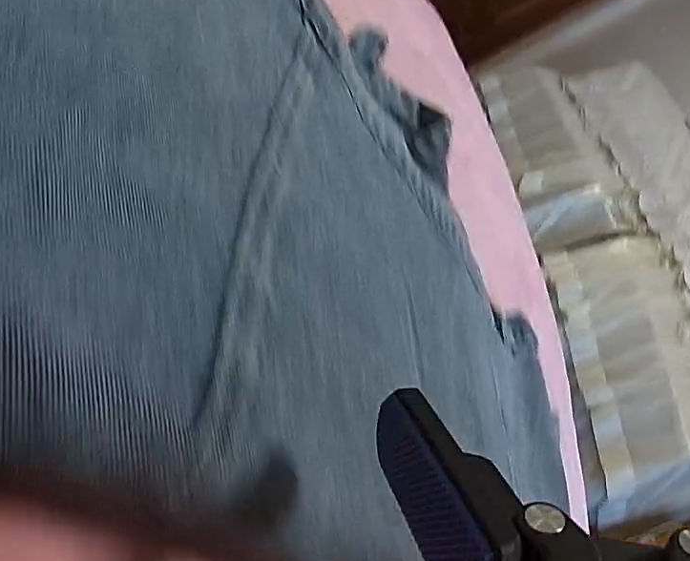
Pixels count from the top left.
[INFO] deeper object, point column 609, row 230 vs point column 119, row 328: Point column 609, row 230
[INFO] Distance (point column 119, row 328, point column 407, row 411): 0.06 metres
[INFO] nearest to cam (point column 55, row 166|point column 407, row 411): Point column 55, row 166
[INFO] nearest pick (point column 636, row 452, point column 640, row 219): Point column 636, row 452
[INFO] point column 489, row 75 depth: 2.06 metres
